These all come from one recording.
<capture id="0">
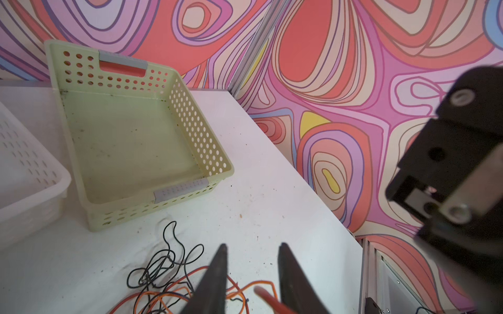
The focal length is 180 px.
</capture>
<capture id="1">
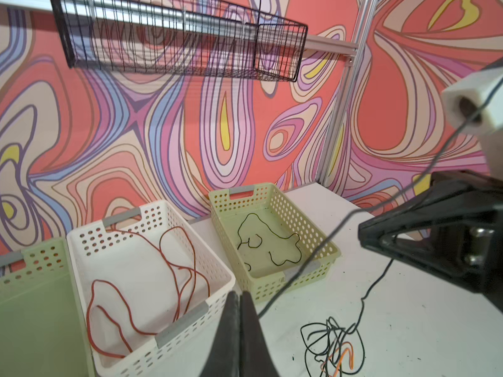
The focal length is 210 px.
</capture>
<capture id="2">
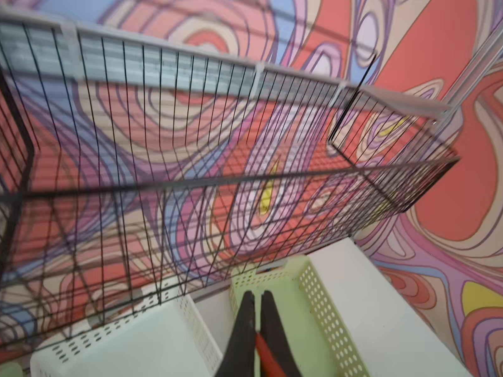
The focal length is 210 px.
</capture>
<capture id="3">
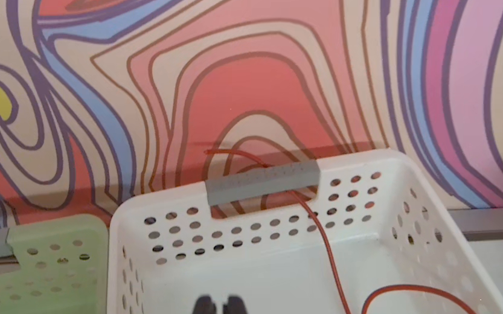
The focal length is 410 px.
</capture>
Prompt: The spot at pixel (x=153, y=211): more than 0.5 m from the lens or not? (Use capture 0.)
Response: No.

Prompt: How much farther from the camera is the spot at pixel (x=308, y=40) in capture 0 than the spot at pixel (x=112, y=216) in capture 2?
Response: 0.271 m.

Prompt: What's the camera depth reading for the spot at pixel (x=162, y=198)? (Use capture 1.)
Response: 0.554 m.

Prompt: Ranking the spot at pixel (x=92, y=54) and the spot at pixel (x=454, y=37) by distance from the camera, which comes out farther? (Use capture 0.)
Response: The spot at pixel (x=454, y=37).

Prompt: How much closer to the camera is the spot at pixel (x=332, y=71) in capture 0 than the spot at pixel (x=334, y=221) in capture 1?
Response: 0.130 m.

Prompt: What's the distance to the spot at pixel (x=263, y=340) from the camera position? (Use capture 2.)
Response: 0.069 m.

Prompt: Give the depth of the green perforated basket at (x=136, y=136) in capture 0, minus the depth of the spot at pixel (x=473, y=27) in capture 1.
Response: -0.162 m.

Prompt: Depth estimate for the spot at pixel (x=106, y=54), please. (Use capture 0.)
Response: 0.326 m.

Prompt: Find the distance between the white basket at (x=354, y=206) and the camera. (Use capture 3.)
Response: 0.326 m.

